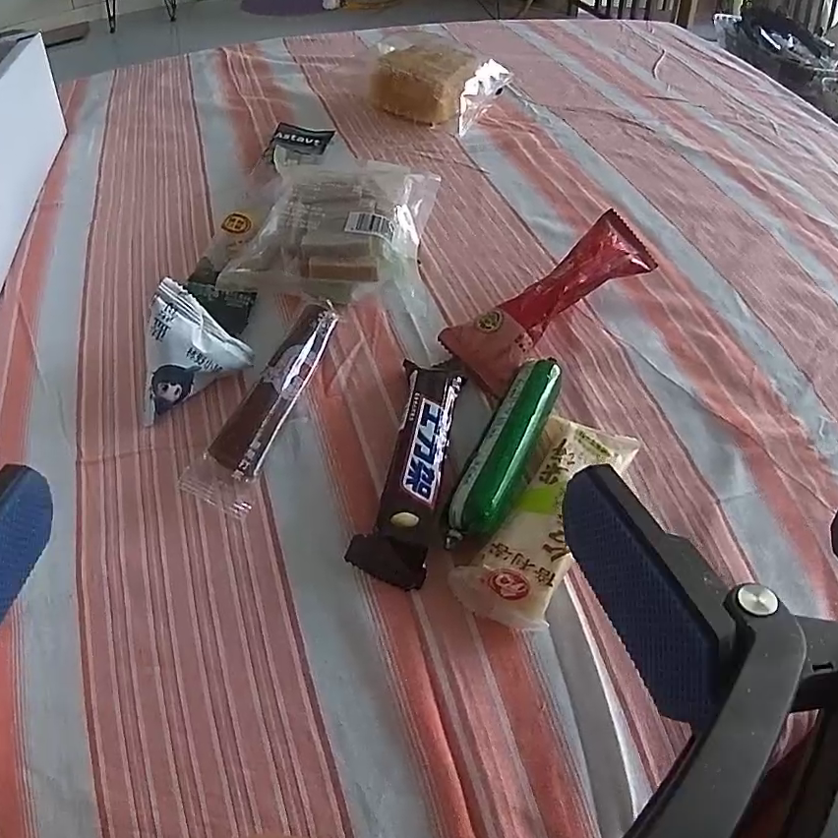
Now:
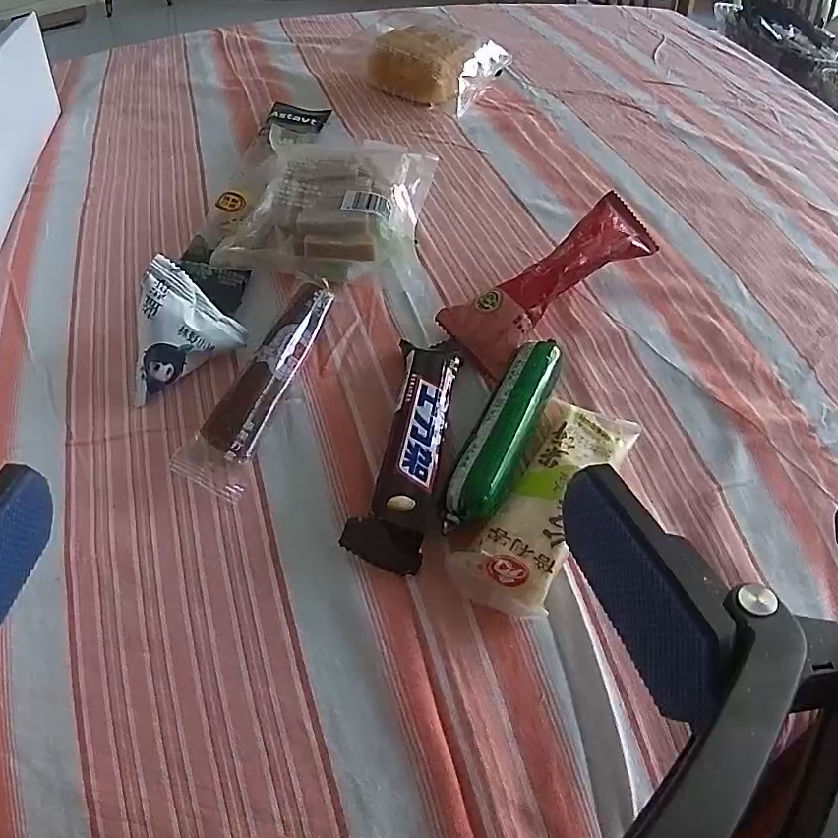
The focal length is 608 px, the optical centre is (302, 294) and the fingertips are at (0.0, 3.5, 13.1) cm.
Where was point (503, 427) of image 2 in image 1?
[504, 444]
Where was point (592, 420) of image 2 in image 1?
[592, 437]
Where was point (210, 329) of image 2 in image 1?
[218, 350]
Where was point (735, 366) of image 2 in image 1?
[733, 380]
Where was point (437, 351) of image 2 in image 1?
[439, 370]
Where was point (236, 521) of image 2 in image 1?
[244, 538]
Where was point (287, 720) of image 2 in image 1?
[294, 729]
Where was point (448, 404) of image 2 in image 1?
[450, 423]
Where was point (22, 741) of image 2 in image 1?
[35, 754]
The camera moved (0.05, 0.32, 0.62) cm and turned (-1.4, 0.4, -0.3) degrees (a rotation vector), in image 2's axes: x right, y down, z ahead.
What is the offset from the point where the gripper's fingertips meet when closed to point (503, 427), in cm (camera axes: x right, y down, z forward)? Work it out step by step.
Same point in image 1: (504, 444)
Lens distortion: small
Without the rotation = (504, 444) rotated by (1.4, -0.4, 0.3) degrees = (497, 429)
Parallax in x = 497 - 503 = -6 px, too small to triangulate
Estimated depth ≈ 22.6 cm
Right of the camera ≈ 7.9 cm
Down from the camera ≈ 5.2 cm
Offset = (right, down, depth) - fingertips = (7.9, 5.2, 22.6) - (0.0, 3.5, 13.1) = (7.9, 1.7, 9.5) cm
Between the fingers? no
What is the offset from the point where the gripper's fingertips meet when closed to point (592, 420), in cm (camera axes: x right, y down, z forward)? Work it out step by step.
Same point in image 1: (592, 437)
Lens distortion: too large to triangulate
Estimated depth ≈ 23.4 cm
Right of the camera ≈ 12.3 cm
Down from the camera ≈ 5.4 cm
Offset = (right, down, depth) - fingertips = (12.3, 5.4, 23.4) - (0.0, 3.5, 13.1) = (12.3, 1.9, 10.3) cm
Between the fingers? no
